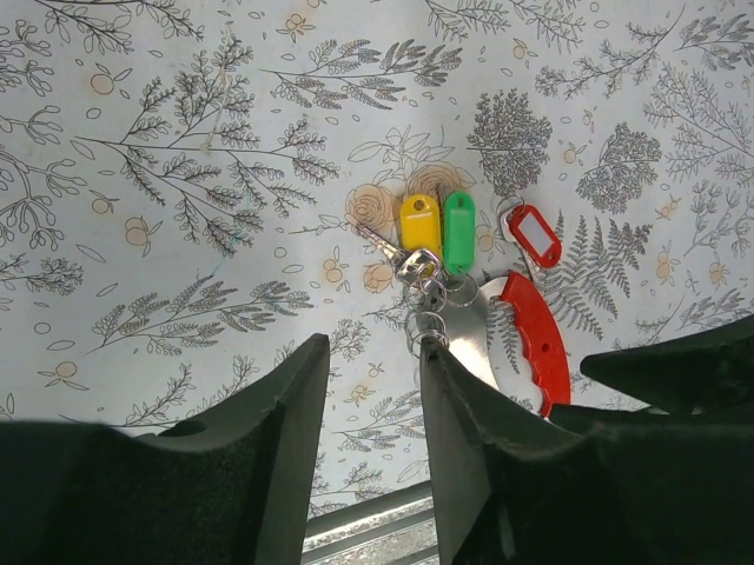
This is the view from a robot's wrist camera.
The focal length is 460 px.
The camera's distance to the yellow-tagged key at (420, 211) comes out to 25.3 cm.
A gripper closing on the yellow-tagged key at (420, 211) needs an opening of about 2.2 cm.
The maximum extent of the green tag at (460, 211) is roughly 4.8 cm.
The red tag at (530, 228) sits 28.8 cm from the camera.
